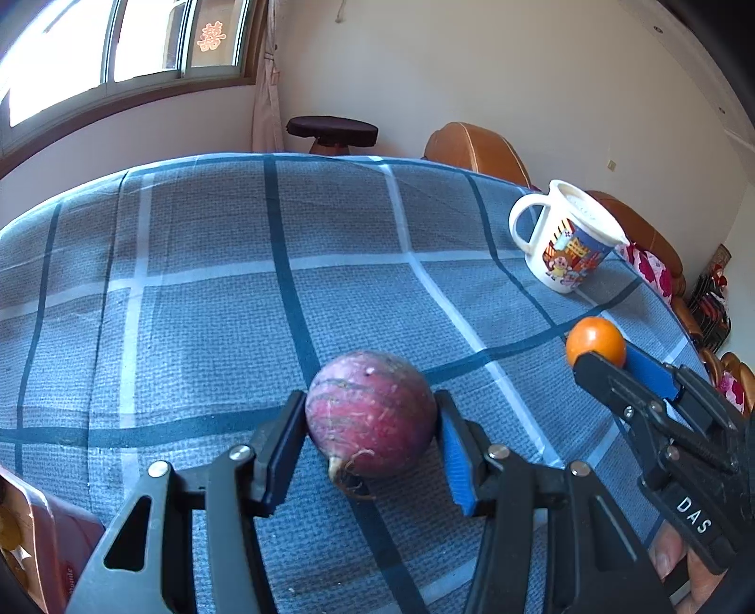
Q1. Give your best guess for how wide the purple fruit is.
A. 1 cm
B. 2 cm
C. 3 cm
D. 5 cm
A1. D

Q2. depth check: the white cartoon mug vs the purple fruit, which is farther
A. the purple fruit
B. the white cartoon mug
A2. B

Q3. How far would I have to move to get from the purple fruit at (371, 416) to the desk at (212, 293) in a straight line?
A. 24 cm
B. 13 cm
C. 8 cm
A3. B

